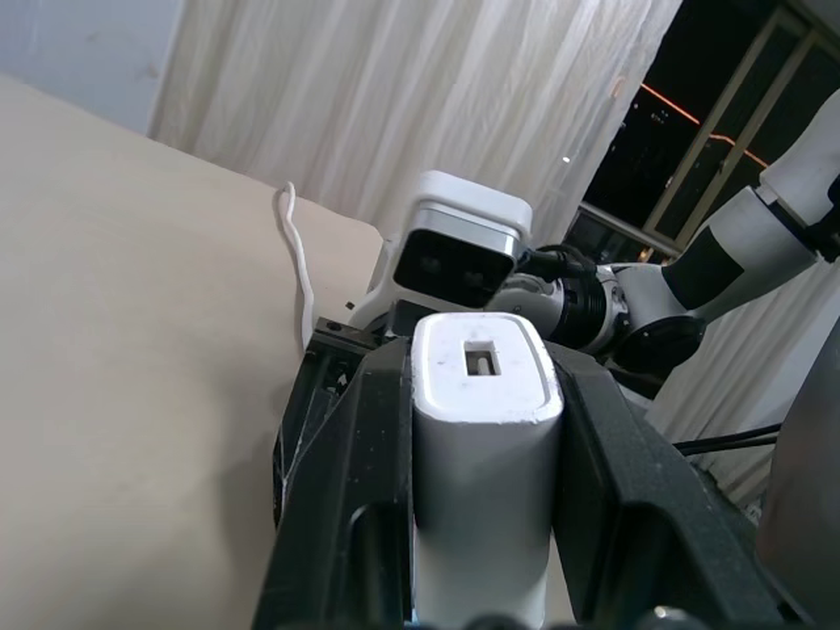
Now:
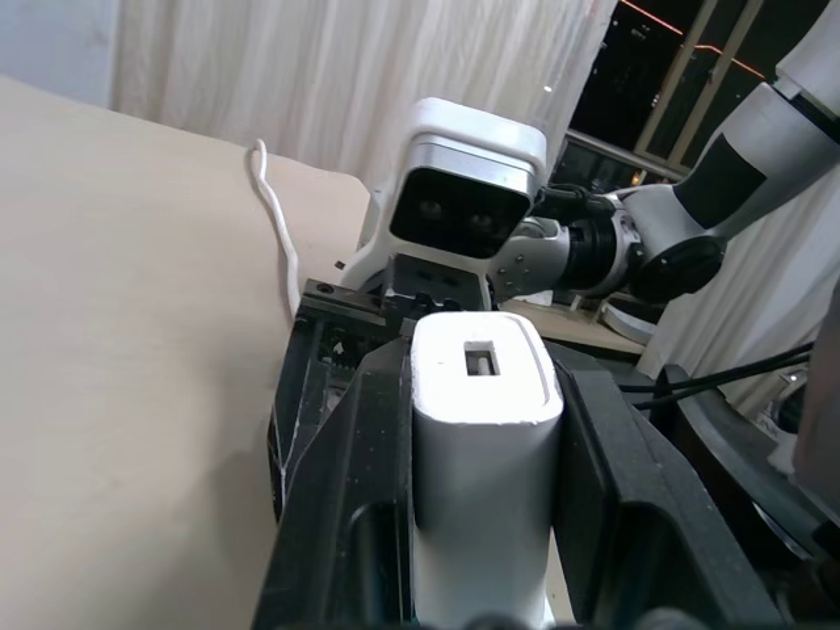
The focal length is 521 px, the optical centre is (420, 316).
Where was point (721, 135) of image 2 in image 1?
[707, 228]
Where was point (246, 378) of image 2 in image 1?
[255, 399]
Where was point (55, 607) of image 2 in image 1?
[79, 571]
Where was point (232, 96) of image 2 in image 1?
[266, 136]
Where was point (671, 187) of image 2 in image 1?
[660, 267]
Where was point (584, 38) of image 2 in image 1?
[604, 120]
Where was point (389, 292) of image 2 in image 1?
[388, 332]
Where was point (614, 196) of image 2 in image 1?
[609, 268]
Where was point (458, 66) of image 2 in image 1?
[482, 131]
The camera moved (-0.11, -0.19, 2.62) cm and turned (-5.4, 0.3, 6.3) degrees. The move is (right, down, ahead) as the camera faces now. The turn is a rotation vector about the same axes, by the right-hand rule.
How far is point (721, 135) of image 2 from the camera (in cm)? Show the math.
Match in image 1: (707, 228)
Lens distortion: small
Without the rotation = (707, 228) rotated by (5.4, -0.3, -6.3) degrees = (696, 145)
Shift in x = 696 - 721 = -25 px
Pixels from centre = 696 - 420 = 276 px
Depth = (focal length × move right - pixels from centre × move ahead) / shift = (521 × (-0.11) - 276 × 2.62) / (-25) = (-57.31 - 723.12) / (-25) = -780.43 / (-25) = 31.2 cm
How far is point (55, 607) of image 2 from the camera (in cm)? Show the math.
Match in image 1: (79, 571)
Lens distortion: small
Without the rotation = (79, 571) rotated by (5.4, -0.3, -6.3) degrees = (116, 547)
Shift in x = 116 - 55 = 61 px
Pixels from centre = 116 - 420 = -304 px
Depth = (focal length × move right - pixels from centre × move ahead) / shift = (521 × (-0.11) - (-304) × 2.62) / 61 = (-57.31 - (-796.48)) / 61 = 739.17 / 61 = 12.1 cm
